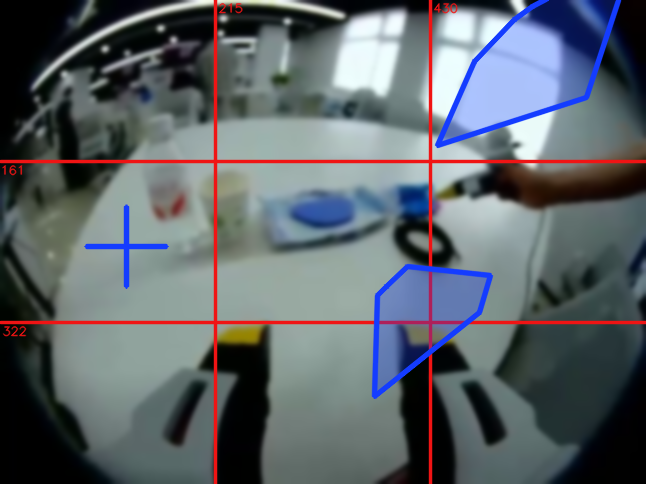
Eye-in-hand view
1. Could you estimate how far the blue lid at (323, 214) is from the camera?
0.320 m
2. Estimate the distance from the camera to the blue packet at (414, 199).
0.405 m
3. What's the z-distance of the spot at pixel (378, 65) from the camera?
2.649 m
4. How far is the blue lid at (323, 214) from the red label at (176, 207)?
0.205 m
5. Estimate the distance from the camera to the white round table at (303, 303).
0.217 m
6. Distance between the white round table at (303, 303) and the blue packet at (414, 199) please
0.309 m
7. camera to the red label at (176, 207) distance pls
0.187 m
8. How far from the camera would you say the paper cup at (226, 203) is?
0.213 m
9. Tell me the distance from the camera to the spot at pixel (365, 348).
0.187 m
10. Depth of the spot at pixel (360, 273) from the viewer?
0.261 m
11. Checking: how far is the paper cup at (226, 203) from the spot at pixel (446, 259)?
0.308 m
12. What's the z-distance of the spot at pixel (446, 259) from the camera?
0.291 m
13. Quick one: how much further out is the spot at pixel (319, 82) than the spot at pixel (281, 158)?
3.495 m
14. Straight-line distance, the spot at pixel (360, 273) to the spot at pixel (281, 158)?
0.374 m
